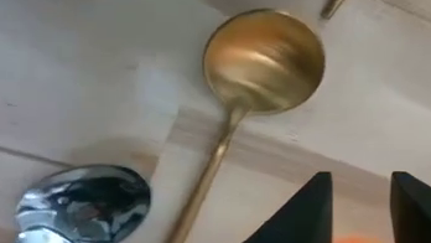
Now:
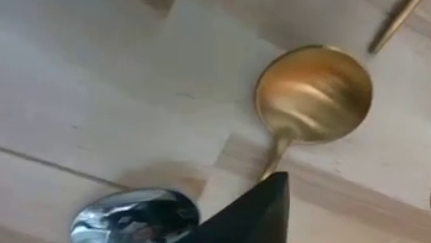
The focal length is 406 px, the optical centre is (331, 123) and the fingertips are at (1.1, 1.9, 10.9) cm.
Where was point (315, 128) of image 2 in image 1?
[268, 97]
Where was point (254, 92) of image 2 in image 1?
[202, 61]
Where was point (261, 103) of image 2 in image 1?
[210, 73]
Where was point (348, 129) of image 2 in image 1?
[303, 98]
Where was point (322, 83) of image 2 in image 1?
[272, 50]
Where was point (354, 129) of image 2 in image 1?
[309, 97]
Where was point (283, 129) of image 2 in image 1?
[235, 99]
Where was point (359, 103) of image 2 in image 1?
[312, 70]
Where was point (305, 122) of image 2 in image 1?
[257, 91]
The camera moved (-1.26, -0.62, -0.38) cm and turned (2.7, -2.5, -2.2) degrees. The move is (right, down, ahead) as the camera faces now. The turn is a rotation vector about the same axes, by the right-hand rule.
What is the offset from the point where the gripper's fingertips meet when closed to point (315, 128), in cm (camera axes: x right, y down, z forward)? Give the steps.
Same point in image 1: (268, 97)
Lens distortion: small
With the camera's turn undone = (268, 97) rotated by (-2.7, 2.5, 2.2) degrees = (287, 114)
Disparity in x = 287 - 315 = -28 px
Pixels from centre = 287 - 331 = -44 px
Depth = (focal length × move right - pixels from centre × move ahead) / disparity = (406 × (-1.26) - (-44) × (-0.38)) / (-28) = (-511.56 - 16.72) / (-28) = -528.28 / (-28) = 18.9 cm
Right of the camera = (x - centre x) × depth / focal length = (315 - 331) × 18.9 / 406 = -0.7 cm
Down from the camera = (y - centre y) × depth / focal length = (128 - 123) × 18.9 / 406 = 0.2 cm
Offset = (right, down, depth) - fingertips = (-0.7, 0.2, 18.9) - (1.1, 1.9, 10.9) = (-1.8, -1.7, 8.0) cm
Would the fingertips close on that exact spot? no
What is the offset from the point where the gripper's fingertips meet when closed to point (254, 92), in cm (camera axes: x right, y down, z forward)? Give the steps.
Same point in image 1: (202, 61)
Lens distortion: small
With the camera's turn undone = (202, 61) rotated by (-2.7, 2.5, 2.2) degrees = (224, 77)
Disparity in x = 224 - 254 = -30 px
Pixels from centre = 224 - 331 = -107 px
Depth = (focal length × move right - pixels from centre × move ahead) / disparity = (406 × (-1.26) - (-107) × (-0.38)) / (-30) = (-511.56 - 40.66) / (-30) = -552.22 / (-30) = 18.4 cm
Right of the camera = (x - centre x) × depth / focal length = (254 - 331) × 18.4 / 406 = -3.5 cm
Down from the camera = (y - centre y) × depth / focal length = (92 - 123) × 18.4 / 406 = -1.4 cm
Offset = (right, down, depth) - fingertips = (-3.5, -1.4, 18.4) - (1.1, 1.9, 10.9) = (-4.6, -3.3, 7.5) cm
Would the fingertips close on that exact spot? no
